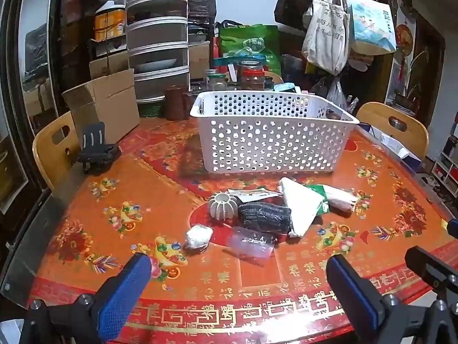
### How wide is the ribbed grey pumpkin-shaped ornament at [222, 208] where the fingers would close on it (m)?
0.041 meters

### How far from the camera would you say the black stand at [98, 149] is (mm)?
385 millimeters

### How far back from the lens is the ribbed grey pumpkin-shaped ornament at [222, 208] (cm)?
28.0 centimeters

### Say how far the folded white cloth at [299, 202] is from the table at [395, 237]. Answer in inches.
7.4 inches

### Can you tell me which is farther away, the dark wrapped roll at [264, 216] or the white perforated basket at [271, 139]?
the white perforated basket

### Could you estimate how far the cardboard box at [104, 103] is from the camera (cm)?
42.1 centimeters

